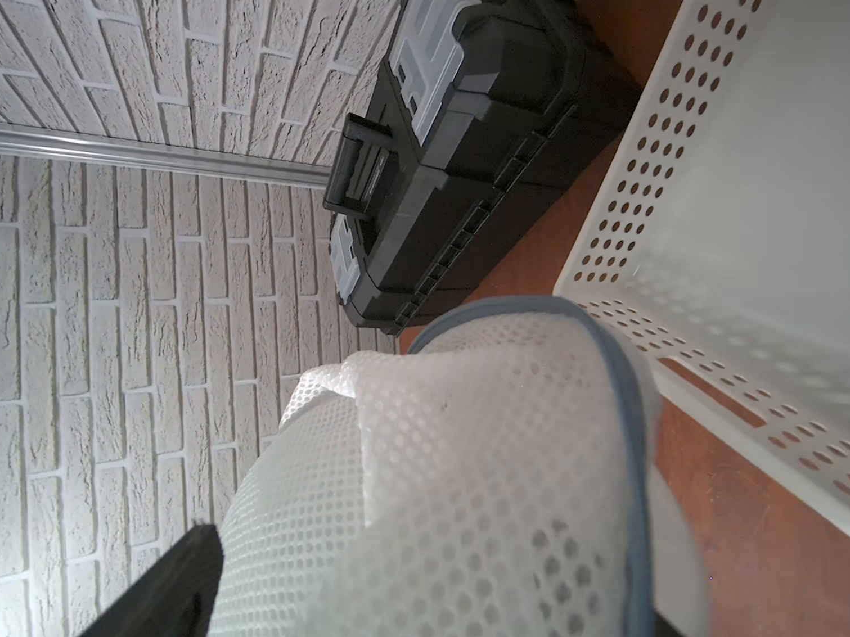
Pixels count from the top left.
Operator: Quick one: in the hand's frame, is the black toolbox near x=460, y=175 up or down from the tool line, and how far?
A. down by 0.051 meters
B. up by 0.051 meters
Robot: B.
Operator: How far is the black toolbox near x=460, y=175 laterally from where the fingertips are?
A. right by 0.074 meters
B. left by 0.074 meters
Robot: A.
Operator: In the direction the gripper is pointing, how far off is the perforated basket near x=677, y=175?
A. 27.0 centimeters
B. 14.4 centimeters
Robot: A.
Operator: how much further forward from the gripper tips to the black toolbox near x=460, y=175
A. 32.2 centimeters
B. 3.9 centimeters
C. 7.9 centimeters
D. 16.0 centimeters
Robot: A.
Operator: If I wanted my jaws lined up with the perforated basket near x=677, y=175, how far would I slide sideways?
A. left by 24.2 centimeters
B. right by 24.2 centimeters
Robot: B.
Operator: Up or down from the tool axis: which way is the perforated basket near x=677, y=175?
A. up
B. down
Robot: A.
